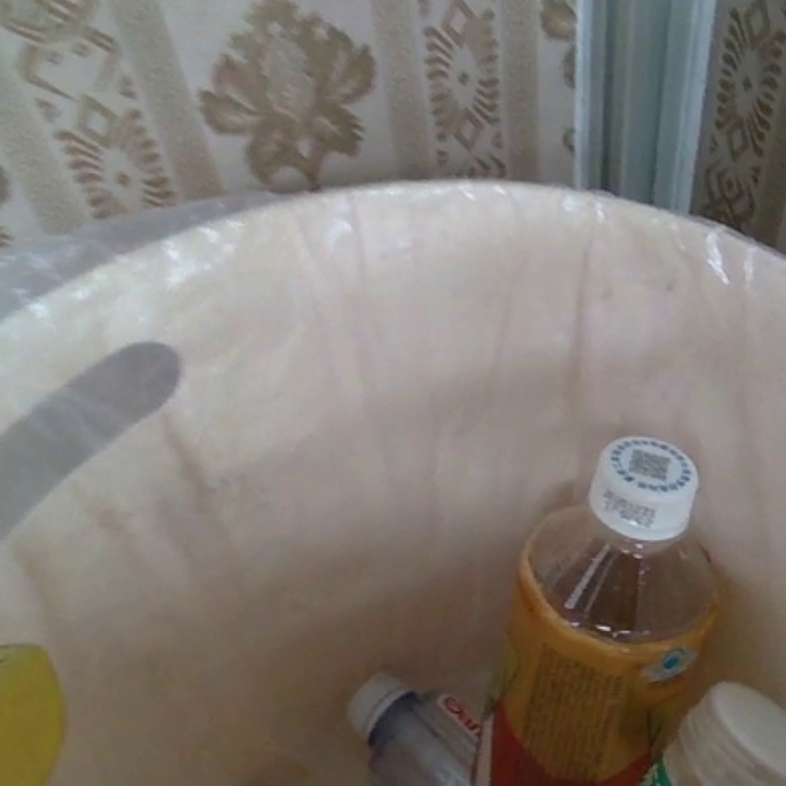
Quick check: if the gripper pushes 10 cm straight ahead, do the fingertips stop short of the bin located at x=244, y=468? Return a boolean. True
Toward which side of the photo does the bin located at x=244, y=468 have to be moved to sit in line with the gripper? right
